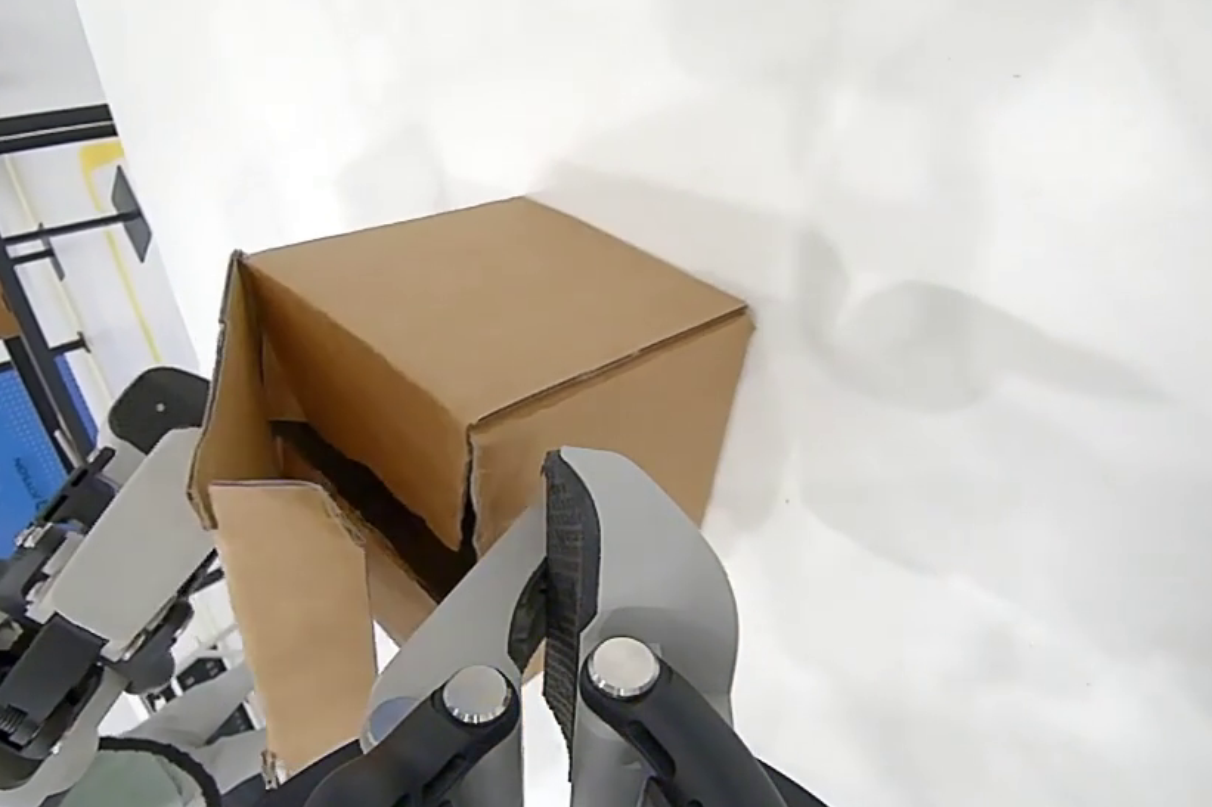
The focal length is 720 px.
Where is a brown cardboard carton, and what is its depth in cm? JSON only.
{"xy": [400, 378], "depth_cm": 13.2}
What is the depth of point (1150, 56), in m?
0.09
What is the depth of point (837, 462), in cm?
16.1
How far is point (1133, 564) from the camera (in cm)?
12.3
